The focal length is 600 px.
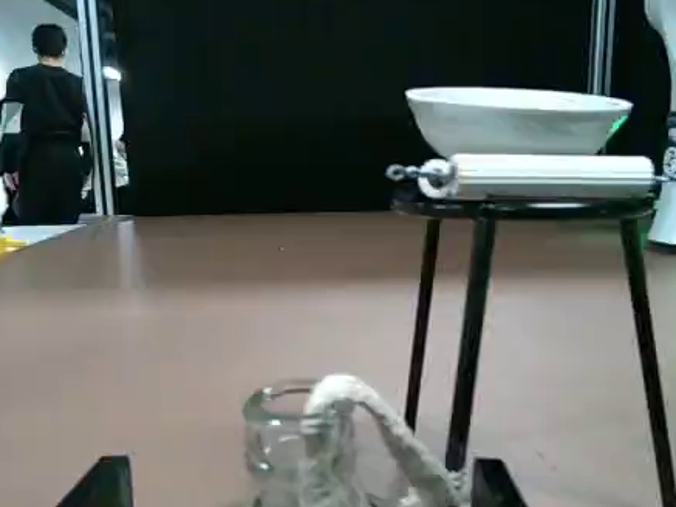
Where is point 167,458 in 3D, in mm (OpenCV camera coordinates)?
(-81, 98, 281)

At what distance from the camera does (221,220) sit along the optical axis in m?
1.307

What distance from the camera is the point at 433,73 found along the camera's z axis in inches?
53.77

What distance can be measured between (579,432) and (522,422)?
0.092 feet

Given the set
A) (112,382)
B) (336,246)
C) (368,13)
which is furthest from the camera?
(368,13)

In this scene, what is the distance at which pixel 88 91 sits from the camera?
133.2 centimetres

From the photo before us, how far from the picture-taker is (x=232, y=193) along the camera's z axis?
1.399 meters

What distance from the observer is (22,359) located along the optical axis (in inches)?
16.87

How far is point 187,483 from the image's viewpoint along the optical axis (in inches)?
10.26

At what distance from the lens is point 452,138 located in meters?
0.163

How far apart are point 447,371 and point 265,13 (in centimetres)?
115.2

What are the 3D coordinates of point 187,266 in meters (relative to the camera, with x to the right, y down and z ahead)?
(-0.193, 0.017, 0.774)

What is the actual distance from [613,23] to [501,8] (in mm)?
249

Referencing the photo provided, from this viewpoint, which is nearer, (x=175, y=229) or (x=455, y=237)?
(x=455, y=237)

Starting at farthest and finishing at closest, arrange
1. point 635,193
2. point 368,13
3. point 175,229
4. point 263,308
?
1. point 368,13
2. point 175,229
3. point 263,308
4. point 635,193

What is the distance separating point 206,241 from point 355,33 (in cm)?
64.3

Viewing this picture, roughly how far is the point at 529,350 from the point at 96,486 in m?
0.358

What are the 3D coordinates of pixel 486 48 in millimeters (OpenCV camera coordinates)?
(334, -460, 1361)

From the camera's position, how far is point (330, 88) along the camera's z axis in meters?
1.366

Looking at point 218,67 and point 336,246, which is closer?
point 336,246

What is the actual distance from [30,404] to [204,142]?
3.593ft

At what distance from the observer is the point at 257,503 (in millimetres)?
188

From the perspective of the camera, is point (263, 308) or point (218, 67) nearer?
point (263, 308)
